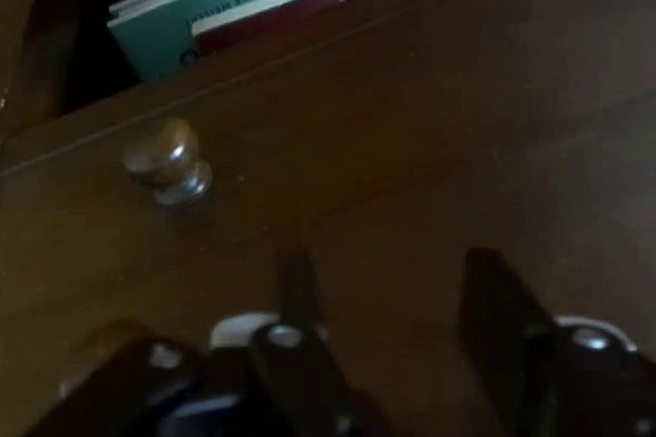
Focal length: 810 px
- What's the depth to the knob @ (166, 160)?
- Close to 0.262 meters.
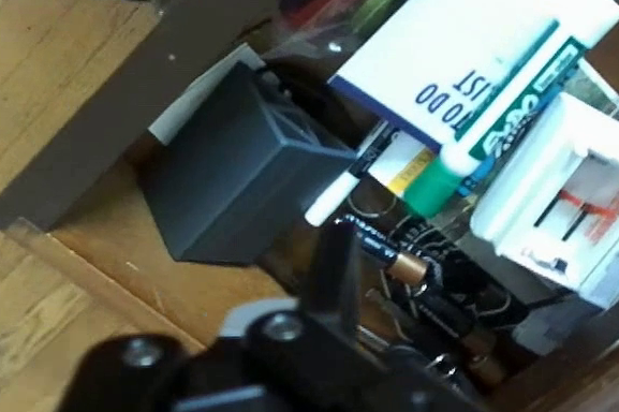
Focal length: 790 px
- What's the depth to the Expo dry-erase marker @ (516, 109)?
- Close to 0.318 meters.
